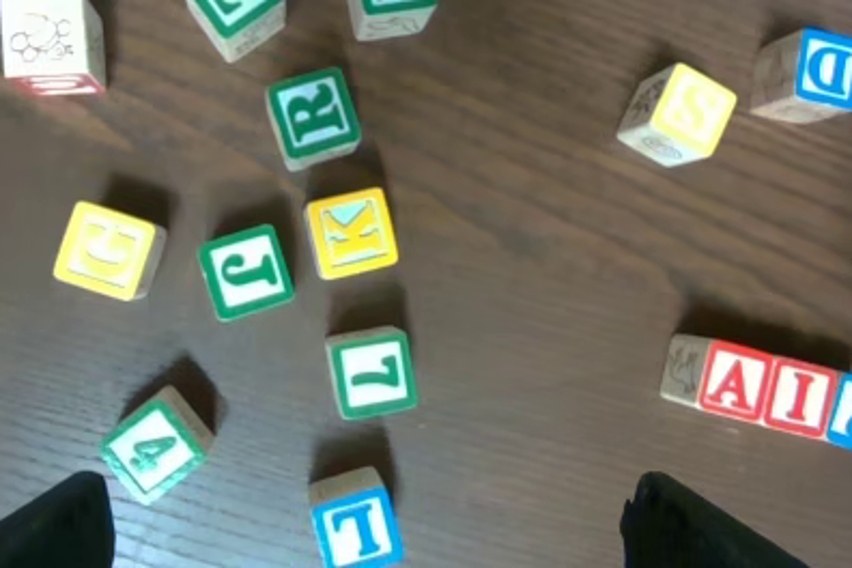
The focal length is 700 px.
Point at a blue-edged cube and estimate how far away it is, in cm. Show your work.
Pixel: (351, 504)
Opposite edges: (317, 533), (394, 513)
Size in pixels = √((394 − 317)² + (533 − 513)²) = 80 px
Physical size ≈ 3.0 cm
Distance = focal length × physical size ÷ size in pixels = 700 × 3.0 ÷ 80 = 26.2 cm
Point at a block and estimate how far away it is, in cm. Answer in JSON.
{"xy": [237, 1], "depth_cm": 26.3}
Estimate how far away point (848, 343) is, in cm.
32.5
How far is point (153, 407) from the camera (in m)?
0.258
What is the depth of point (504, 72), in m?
0.307
